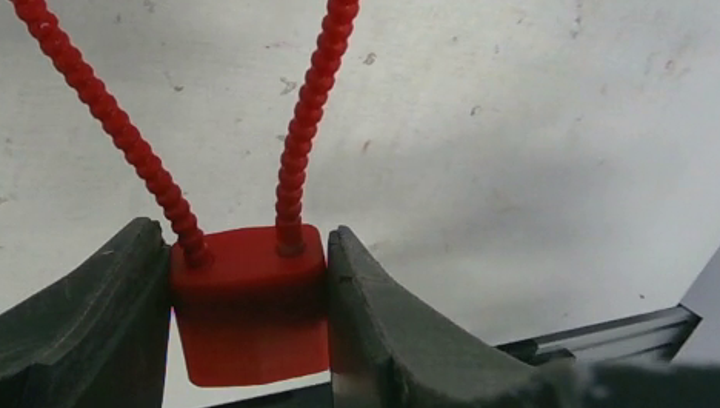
* **range the point at (x=219, y=34) to the point at (x=40, y=359) (m):** 0.17
* **z offset the point at (x=43, y=57) from the point at (x=286, y=293) (m):** 0.05
* **the point at (x=219, y=34) z-depth (m):** 0.22
* **the point at (x=568, y=99) to the point at (x=688, y=268) straight line (m):** 0.33
* **distance from camera to the point at (x=40, y=359) (m):** 0.07
* **the point at (x=568, y=99) range from camera (m):** 0.36
